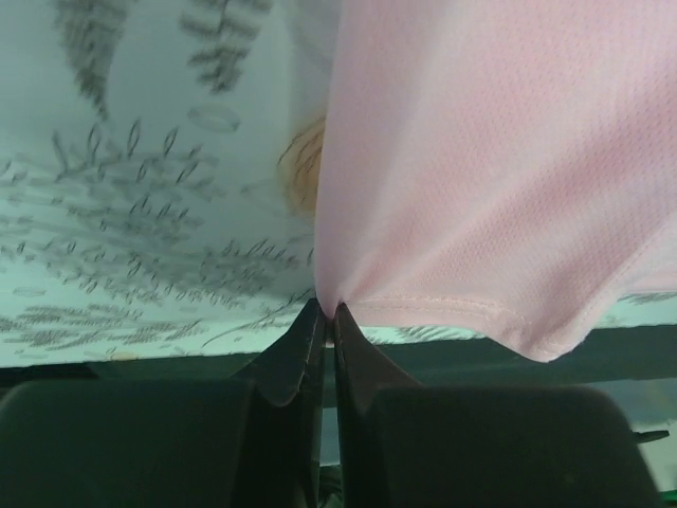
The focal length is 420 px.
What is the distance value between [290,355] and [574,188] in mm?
89

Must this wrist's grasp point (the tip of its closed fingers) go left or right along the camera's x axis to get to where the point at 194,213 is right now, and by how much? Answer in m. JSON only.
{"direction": "left", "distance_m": 0.032}

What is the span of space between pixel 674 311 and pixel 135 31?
0.872ft

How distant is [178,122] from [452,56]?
0.054m

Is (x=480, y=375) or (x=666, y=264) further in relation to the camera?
(x=480, y=375)

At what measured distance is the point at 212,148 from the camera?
8.6 centimetres

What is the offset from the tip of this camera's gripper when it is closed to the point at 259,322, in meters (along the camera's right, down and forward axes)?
(-0.026, 0.007, 0.014)

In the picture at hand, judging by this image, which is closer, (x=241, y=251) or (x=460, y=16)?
(x=460, y=16)

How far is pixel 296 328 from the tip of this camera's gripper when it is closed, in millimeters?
39

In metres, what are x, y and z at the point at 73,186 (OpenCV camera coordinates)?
(-0.056, -0.016, 0.090)

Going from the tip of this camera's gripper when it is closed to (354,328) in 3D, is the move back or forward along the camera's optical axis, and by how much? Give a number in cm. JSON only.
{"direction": "back", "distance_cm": 3.8}

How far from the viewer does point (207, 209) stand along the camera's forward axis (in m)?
0.102

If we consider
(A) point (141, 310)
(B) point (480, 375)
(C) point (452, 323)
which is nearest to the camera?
(A) point (141, 310)

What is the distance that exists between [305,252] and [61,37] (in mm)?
77

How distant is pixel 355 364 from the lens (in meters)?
0.087

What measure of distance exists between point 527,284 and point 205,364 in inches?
5.67

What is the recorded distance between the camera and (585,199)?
0.116 metres

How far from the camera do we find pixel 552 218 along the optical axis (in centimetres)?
12.3

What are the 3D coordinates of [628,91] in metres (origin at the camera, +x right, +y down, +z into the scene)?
(0.064, -0.036, 0.088)

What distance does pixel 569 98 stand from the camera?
88 millimetres

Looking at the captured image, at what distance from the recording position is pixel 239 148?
3.43 inches

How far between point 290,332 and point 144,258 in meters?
0.047

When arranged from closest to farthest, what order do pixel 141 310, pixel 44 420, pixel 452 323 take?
pixel 44 420, pixel 141 310, pixel 452 323

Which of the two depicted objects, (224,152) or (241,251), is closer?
(224,152)

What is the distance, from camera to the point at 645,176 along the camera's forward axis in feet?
0.354

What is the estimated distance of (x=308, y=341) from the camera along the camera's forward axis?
0.330 ft

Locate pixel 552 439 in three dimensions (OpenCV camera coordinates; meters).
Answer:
(0.016, 0.013, 0.030)
